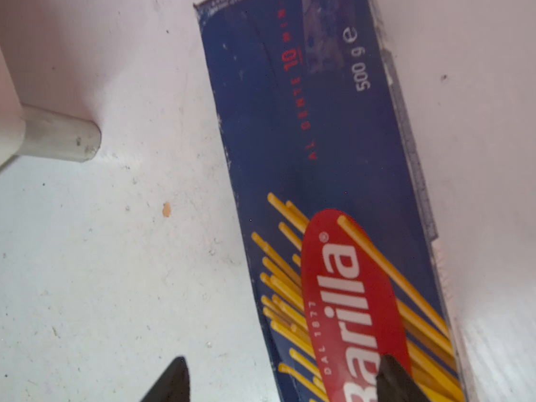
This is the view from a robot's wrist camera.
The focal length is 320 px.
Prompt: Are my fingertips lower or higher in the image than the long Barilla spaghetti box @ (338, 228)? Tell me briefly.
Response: In the image, the fingertips appear lower than the long Barilla spaghetti box @ (338, 228).

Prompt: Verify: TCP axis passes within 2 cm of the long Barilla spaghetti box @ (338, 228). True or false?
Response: false

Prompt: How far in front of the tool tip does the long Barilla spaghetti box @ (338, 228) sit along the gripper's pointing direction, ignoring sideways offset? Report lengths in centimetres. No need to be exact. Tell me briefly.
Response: About 3 cm.

